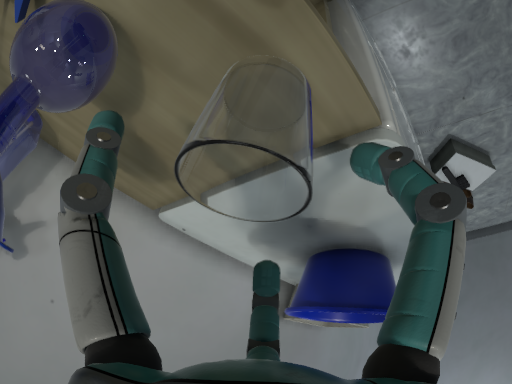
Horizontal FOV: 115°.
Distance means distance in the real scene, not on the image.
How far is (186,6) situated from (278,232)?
0.325 metres

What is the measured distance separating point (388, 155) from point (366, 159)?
1.1 centimetres

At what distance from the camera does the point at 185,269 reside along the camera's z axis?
46.7 cm

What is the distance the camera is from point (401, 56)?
2.341 ft

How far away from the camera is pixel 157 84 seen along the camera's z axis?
198mm

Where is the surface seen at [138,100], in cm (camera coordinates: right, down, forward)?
(-11.3, -8.8, 21.7)

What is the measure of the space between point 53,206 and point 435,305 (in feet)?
1.446

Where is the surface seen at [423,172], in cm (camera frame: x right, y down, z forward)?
(6.0, -0.7, 7.7)

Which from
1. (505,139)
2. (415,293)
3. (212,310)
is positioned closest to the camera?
(415,293)

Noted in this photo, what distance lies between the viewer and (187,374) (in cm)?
2.7

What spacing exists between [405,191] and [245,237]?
368 mm

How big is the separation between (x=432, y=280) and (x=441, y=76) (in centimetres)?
104.9

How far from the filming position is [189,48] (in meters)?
0.164

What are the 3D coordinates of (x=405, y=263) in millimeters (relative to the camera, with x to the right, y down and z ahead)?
(41, 20, 59)

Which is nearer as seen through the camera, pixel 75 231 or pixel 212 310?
pixel 75 231

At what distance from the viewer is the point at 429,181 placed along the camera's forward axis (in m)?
0.072

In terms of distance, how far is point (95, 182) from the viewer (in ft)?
0.233

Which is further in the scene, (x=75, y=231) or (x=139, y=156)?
(x=139, y=156)

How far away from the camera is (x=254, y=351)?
114mm

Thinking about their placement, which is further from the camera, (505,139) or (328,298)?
(505,139)

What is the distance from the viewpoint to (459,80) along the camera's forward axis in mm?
698

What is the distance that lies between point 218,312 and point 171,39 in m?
0.502

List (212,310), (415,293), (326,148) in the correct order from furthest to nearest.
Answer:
1. (212,310)
2. (326,148)
3. (415,293)
